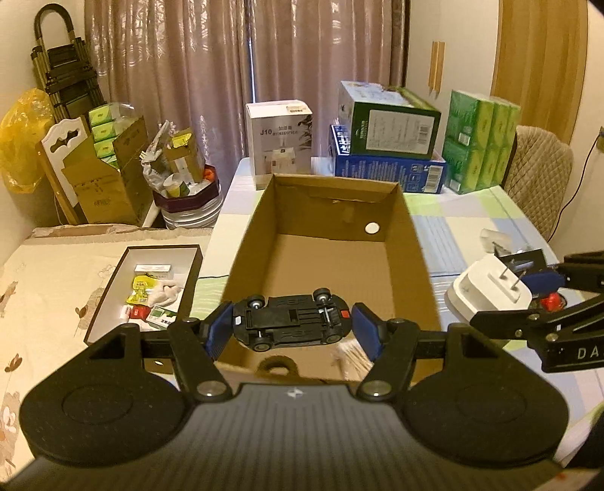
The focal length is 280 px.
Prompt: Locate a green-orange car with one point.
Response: Green-orange car not found.

Prompt: Estimate the camera's range to the open cardboard box near x=328, y=264.
Response: 0.471 m.

Prompt: Find a shallow white tray. Give the pixel, then the depth in metres.
Response: x=113, y=281, 0.654 m

Prompt: Point to a toy car.
Response: x=288, y=321

